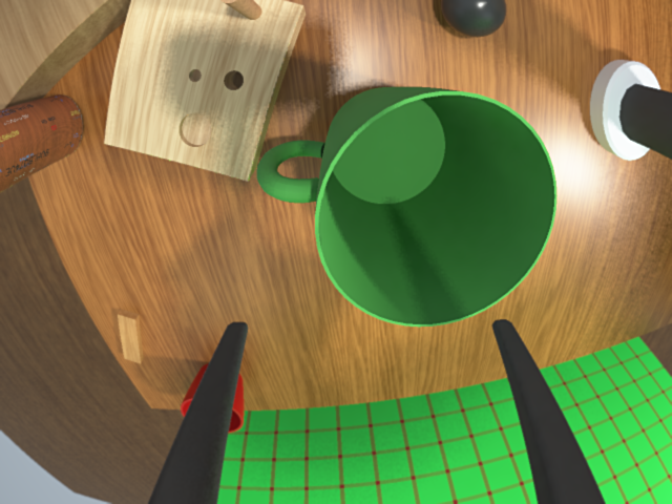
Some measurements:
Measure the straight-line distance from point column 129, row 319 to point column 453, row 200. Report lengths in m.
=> 0.311 m
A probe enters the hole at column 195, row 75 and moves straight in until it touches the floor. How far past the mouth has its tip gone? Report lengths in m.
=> 0.006 m
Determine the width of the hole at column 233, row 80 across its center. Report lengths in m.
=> 0.012 m
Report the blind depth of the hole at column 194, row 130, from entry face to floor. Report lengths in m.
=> 0.006 m
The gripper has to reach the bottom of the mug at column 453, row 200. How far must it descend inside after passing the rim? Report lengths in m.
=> 0.126 m
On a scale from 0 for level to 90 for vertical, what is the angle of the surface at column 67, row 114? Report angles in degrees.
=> 90°
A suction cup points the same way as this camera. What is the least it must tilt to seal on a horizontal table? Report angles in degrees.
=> 30°
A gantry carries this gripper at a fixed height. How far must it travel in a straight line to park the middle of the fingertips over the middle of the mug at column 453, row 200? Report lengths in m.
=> 0.035 m
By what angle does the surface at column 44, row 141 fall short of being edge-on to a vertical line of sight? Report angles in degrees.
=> 0°
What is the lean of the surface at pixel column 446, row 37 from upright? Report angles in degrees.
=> 90°
